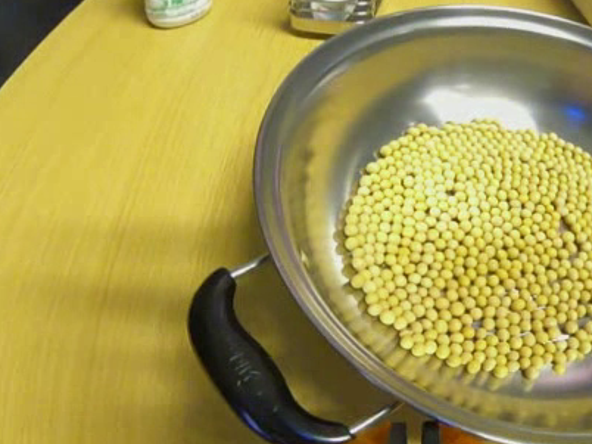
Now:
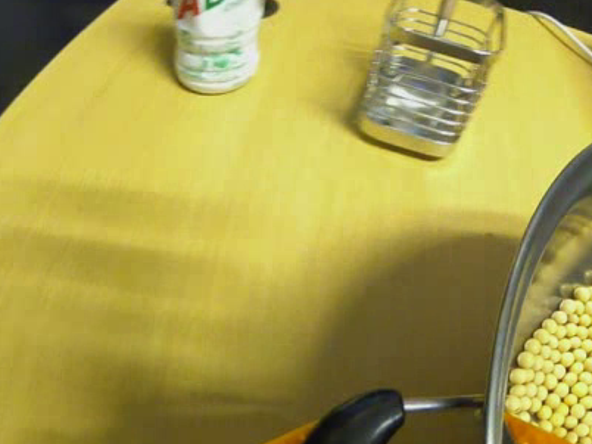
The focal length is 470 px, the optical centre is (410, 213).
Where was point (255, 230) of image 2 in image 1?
[204, 105]
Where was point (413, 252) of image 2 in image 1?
hidden
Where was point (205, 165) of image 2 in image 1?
[169, 72]
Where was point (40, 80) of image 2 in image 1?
[41, 45]
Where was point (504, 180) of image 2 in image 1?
hidden
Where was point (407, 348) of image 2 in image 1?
hidden
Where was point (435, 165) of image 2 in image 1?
hidden
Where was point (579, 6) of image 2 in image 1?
out of view
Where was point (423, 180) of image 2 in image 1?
hidden
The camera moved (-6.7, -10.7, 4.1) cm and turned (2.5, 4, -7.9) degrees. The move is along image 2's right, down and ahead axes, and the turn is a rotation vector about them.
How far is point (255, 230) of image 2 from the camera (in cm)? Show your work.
Same point in image 1: (204, 105)
Lens distortion: too large to triangulate
Depth by eye ~ 25.9 cm
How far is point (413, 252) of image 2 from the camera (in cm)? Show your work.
Same point in image 1: hidden, so can't triangulate
Depth by eye ~ 28.0 cm
